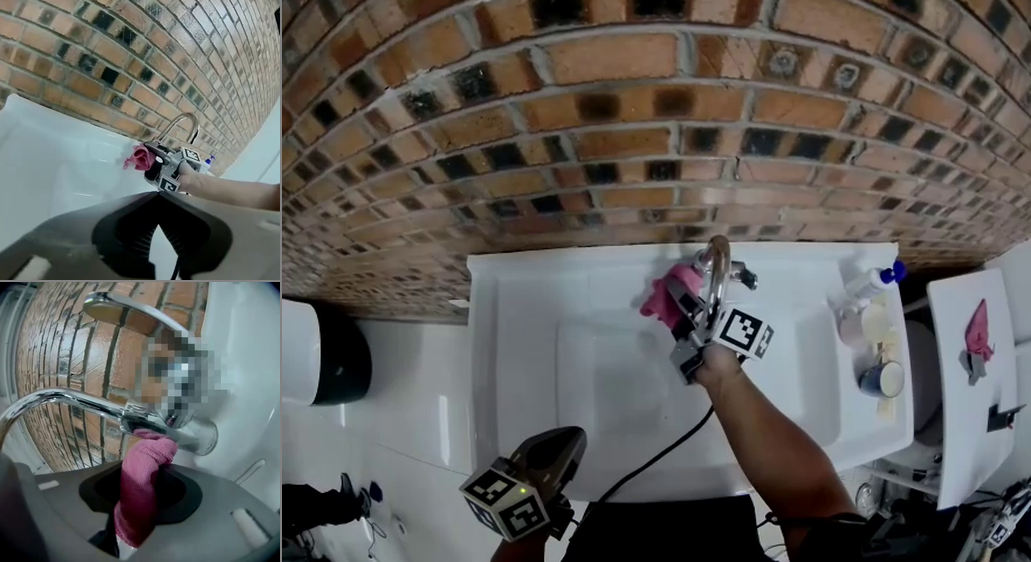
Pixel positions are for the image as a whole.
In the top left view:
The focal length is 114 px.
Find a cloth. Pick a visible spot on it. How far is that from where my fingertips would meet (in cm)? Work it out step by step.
Where the fingertips would meet: pixel (160, 185), depth ~ 11.0 cm
Cloth: pixel (137, 158), depth ~ 35.3 cm
Ahead = object depth - fingertip depth = 35.3 - 11.0 = 24.3 cm
Right of the fingertips ~ -5.7 cm
Down from the fingertips ~ 2.9 cm
Straight-line distance = sqrt(ahead**2 + right**2 + down**2) = sqrt(24.3**2 + (-5.7)**2 + 2.9**2) = 25.1 cm
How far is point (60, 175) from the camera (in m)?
0.228
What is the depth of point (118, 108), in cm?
38.0
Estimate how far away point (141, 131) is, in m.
0.472
